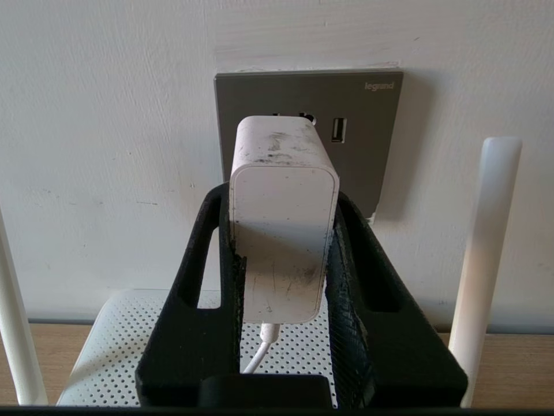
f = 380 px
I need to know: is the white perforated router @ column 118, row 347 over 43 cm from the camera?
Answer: No.
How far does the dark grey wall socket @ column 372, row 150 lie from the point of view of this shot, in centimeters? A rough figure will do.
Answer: 20
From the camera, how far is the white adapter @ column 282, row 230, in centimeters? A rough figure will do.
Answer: 11
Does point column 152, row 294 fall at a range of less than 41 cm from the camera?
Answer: Yes.
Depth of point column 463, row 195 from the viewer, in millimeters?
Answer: 227
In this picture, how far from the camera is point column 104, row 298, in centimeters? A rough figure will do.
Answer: 27
